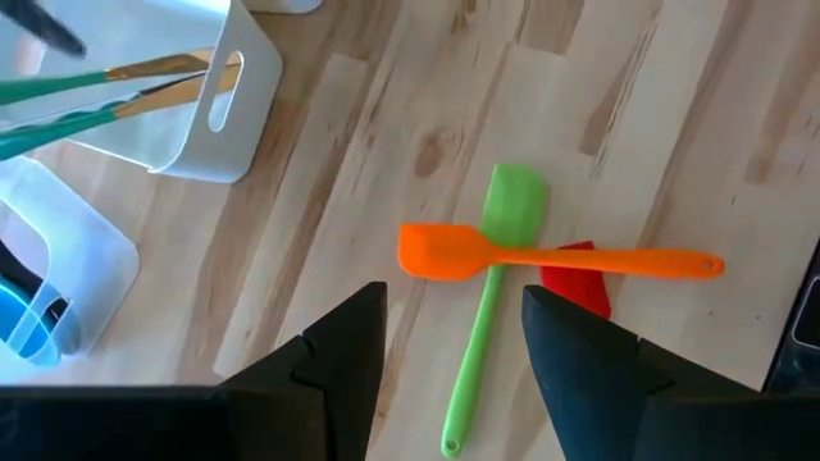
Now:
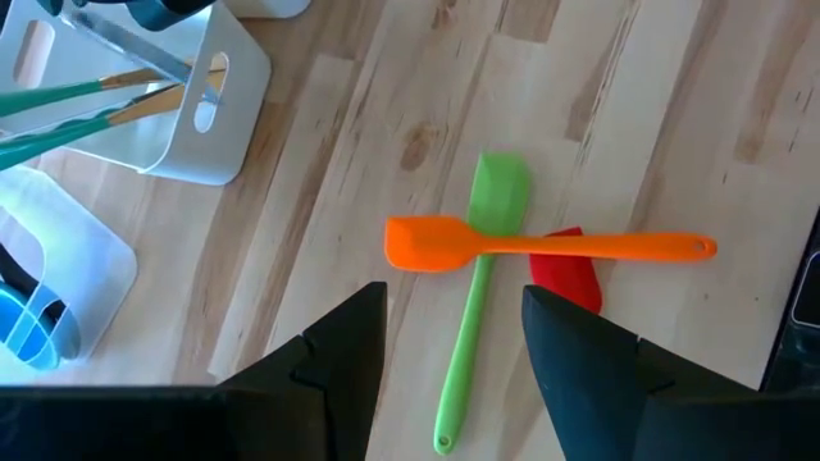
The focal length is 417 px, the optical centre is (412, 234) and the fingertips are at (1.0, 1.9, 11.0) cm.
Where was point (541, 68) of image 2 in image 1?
[559, 80]
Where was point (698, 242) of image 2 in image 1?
[707, 260]
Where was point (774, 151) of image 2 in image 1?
[783, 173]
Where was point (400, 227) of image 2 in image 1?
[413, 234]
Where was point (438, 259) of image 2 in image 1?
[451, 267]
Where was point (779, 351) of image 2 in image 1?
[777, 368]
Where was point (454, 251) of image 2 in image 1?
[467, 260]
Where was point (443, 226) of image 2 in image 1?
[457, 234]
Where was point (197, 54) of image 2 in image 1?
[215, 49]
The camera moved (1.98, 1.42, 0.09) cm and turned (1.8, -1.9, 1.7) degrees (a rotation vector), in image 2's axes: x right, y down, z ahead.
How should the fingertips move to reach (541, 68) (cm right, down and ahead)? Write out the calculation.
Same point in image 1: (559, 80)
Lens distortion: small
With the camera's turn undone = (559, 80) rotated by (-1.8, 1.9, -1.7) degrees = (569, 88)
Parallax in x = 569 - 541 = 28 px
Pixels from centre = 569 - 412 = 157 px
Depth = (focal length × move right - pixels from centre × move ahead) / parallax = (417 × 1.98 - 157 × 0.09) / 28 = (825.66 - 14.13) / 28 = 811.53 / 28 = 29.0 cm
Right of the camera = (x - centre x) × depth / focal length = (541 - 412) × 29.0 / 417 = 9.0 cm
Down from the camera = (y - centre y) × depth / focal length = (68 - 234) × 29.0 / 417 = -11.5 cm
From the fingertips = (right, down, depth) - fingertips = (9.0, -11.5, 29.0) - (1.0, 1.9, 11.0) = (8.0, -13.4, 18.0) cm
If I closed now, would that point be between the fingertips? no
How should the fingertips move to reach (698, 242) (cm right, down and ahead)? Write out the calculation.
Same point in image 1: (707, 260)
Lens distortion: small
With the camera's turn undone = (707, 260) rotated by (-1.8, 1.9, -1.7) degrees = (730, 265)
Parallax in x = 730 - 698 = 32 px
Pixels from centre = 730 - 412 = 318 px
Depth = (focal length × move right - pixels from centre × move ahead) / parallax = (417 × 1.98 - 318 × 0.09) / 32 = (825.66 - 28.62) / 32 = 797.04 / 32 = 24.9 cm
Right of the camera ≈ 17.3 cm
Down from the camera ≈ 0.5 cm
From the fingertips = (right, down, depth) - fingertips = (17.3, 0.5, 24.9) - (1.0, 1.9, 11.0) = (16.3, -1.4, 13.9) cm
If I closed now, would that point be between the fingertips? no
